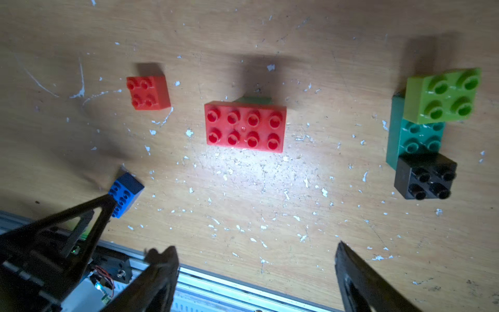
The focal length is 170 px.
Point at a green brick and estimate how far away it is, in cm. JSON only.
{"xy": [440, 95], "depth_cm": 11.7}
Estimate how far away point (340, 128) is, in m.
0.18
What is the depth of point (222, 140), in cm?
14.0
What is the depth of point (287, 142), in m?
0.19
